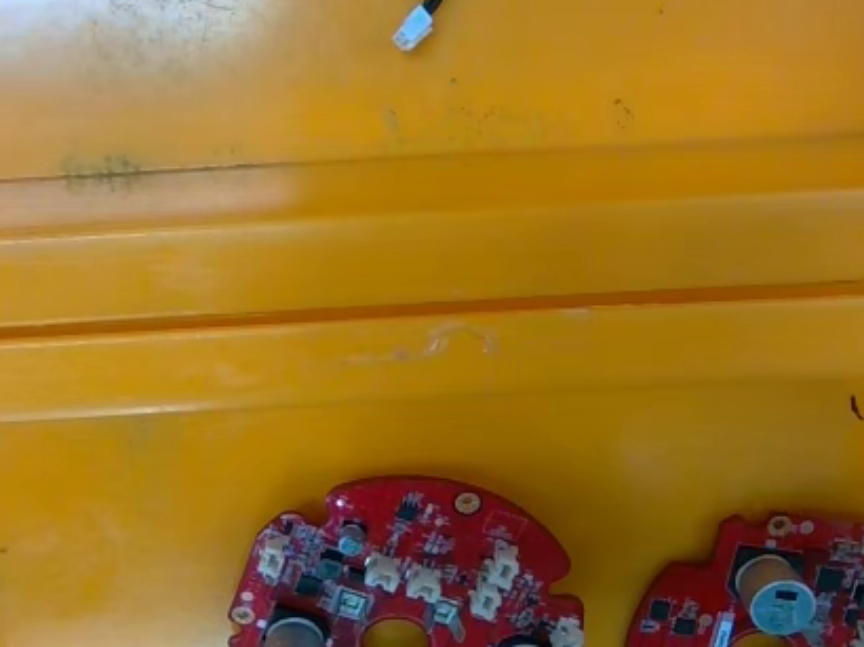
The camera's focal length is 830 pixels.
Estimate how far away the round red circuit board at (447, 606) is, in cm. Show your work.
Physical size ≈ 9.4 cm
Opposite edges: (232, 606), (580, 606)
Apparent size = 580 - 232 = 348 px
Distance = focal length × physical size / apparent size = 830 × 9.4 / 348 = 22.4 cm
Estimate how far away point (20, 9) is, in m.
0.181
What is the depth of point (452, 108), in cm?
18.9
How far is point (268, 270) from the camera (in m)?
0.137
